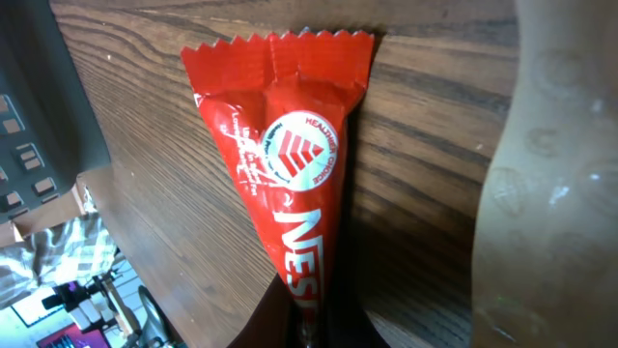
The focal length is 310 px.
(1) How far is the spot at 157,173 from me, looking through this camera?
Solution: 20 cm
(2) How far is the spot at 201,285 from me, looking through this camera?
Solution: 23 cm
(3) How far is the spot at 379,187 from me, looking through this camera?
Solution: 7 cm
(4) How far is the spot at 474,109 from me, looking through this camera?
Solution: 5 cm
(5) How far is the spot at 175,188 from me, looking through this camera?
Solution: 18 cm
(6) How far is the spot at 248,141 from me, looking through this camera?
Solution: 6 cm
